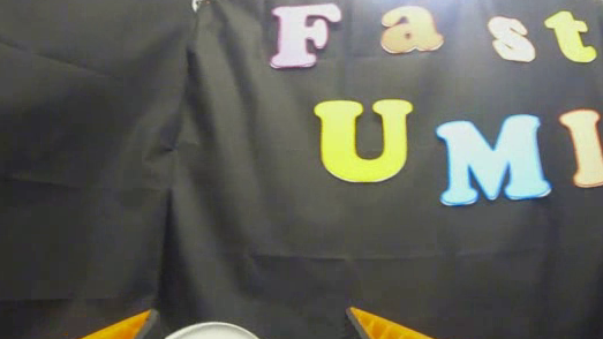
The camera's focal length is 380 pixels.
**camera distance: the point at 186,268 less than the point at 165,44?**
Yes.

**camera distance: the point at 496,90 less than the point at 230,44?**
Yes.

**camera distance: the point at 332,132 less than the point at 54,330?**
No.

**Let me know the depth of the point at 587,128. Use metres. Round it. Just the number.**
1.1

**So how far is the point at 186,268 from the point at 496,90? Use metres. Round it. Just the number.**
1.3

